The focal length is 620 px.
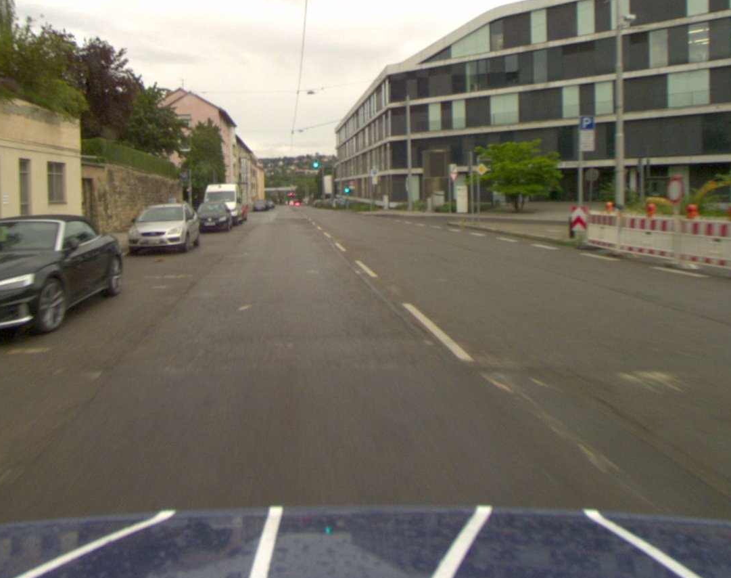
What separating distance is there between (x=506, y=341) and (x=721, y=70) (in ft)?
164

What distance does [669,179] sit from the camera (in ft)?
172

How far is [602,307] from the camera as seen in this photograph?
453 inches

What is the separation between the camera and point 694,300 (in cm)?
1259

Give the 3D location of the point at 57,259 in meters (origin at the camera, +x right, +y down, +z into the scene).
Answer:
(-4.08, -0.36, 7.62)

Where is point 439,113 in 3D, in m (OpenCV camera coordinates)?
(7.27, -18.16, 63.26)

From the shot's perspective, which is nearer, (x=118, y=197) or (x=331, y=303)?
(x=331, y=303)

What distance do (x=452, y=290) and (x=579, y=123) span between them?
4770 cm

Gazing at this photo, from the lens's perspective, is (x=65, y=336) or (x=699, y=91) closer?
(x=65, y=336)

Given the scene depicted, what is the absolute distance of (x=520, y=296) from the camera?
12.6m

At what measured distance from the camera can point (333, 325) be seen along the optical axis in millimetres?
9604

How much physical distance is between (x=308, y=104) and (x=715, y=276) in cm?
2710

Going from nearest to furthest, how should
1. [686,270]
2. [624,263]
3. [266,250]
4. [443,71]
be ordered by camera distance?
[686,270] < [624,263] < [266,250] < [443,71]

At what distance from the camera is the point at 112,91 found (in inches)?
1045

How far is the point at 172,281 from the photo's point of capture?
12.3 meters

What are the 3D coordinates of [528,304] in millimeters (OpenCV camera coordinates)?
(2772, 206, 11643)

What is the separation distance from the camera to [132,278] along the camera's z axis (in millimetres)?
12838

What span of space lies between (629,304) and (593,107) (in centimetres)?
4809

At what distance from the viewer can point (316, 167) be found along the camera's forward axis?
242ft

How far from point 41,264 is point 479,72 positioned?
58.8 meters

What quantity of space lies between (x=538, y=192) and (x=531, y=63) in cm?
1530

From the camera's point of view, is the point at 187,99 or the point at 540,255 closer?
the point at 540,255

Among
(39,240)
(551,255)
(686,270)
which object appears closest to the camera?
(39,240)
